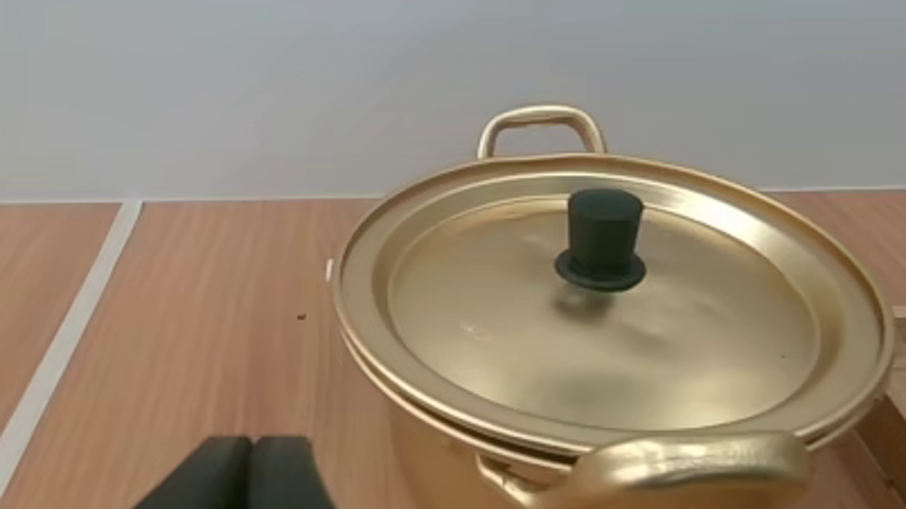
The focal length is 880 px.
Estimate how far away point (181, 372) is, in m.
0.37
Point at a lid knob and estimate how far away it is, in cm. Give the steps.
Location: (600, 262)
Endpoints: (600, 190), (600, 289)
Size in the image = 289 - 190 = 99 px
True size ≈ 3.1 cm
Distance from the camera = focal length × true size / size in the image = 880 × 3.1 / 99 = 27.6 cm
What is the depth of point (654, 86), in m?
0.46
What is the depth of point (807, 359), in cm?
24.9
